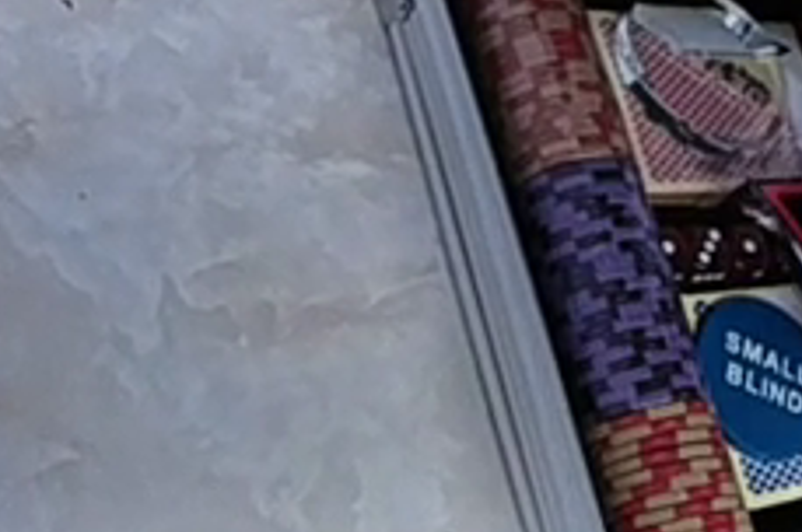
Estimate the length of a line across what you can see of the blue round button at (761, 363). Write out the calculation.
Actual size ≈ 4.8 cm
Edge pixels: (740, 299), (792, 455)
Size in pixels = √((792 - 740)² + (455 - 299)²) = 164 px
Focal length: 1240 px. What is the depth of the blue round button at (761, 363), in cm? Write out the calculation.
Depth = focal length × actual size / size in pixels = 1240 × 4.8 / 164 = 36.3 cm
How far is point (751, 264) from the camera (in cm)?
36.9
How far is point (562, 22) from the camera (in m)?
0.345
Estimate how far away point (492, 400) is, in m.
0.332
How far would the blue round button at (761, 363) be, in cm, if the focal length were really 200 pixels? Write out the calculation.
Depth = focal length × actual size / size in pixels = 200 × 4.8 / 164 = 5.9 cm
